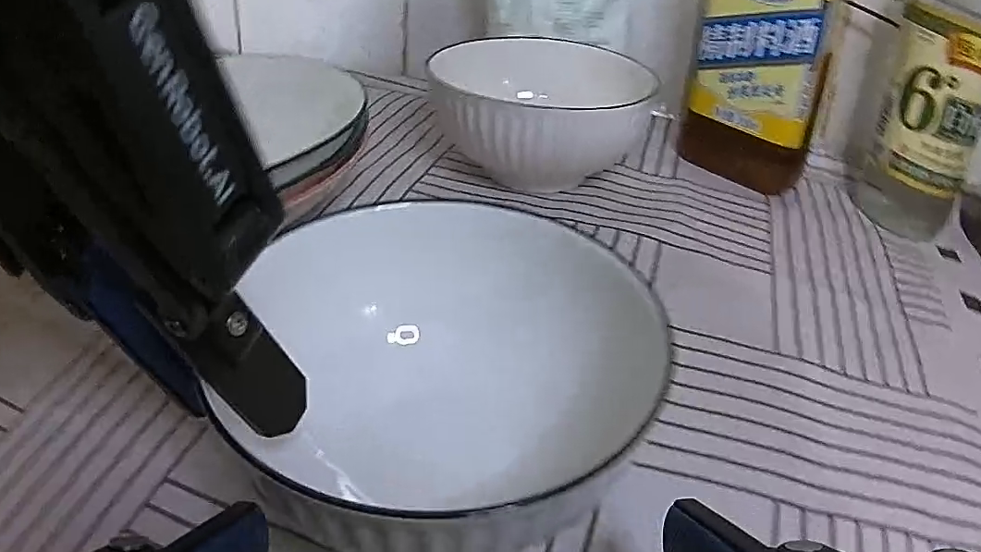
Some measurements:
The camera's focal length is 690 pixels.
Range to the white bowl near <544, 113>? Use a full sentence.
The z-distance from the camera to the white bowl near <544, 113> is 28.6 cm.

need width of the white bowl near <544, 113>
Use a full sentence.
The real-world width of the white bowl near <544, 113> is close to 10.1 cm.

